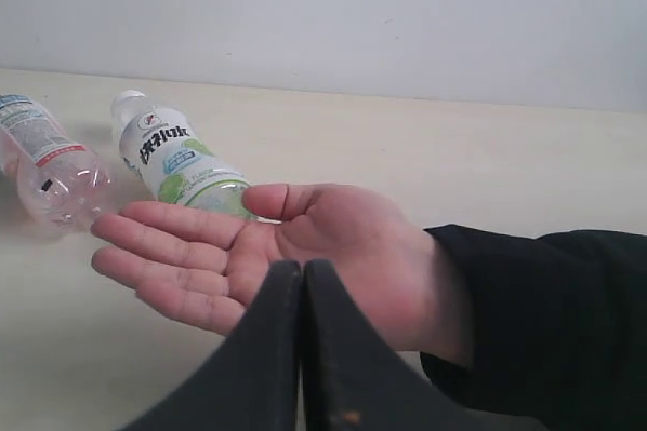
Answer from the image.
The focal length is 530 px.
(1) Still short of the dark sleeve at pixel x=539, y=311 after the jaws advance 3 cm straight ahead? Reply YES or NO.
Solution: YES
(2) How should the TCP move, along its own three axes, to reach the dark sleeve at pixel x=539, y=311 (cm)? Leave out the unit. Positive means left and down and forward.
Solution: [-10.0, 6.8, 8.2]
